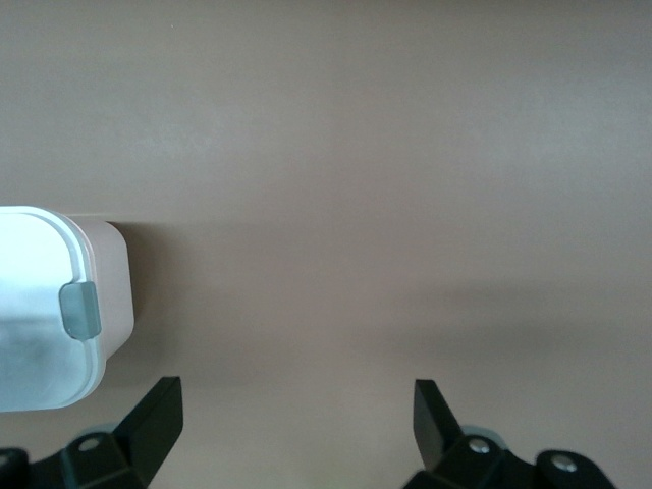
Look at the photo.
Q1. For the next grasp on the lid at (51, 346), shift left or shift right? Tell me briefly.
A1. The lid lies to the gripper's left.

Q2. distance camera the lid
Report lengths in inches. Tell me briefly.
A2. The lid sits 17.6 inches from the camera.

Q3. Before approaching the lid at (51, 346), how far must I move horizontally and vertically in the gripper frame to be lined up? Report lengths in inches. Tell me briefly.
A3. The gripper should go 12.0 inches left and 3.5 inches down.

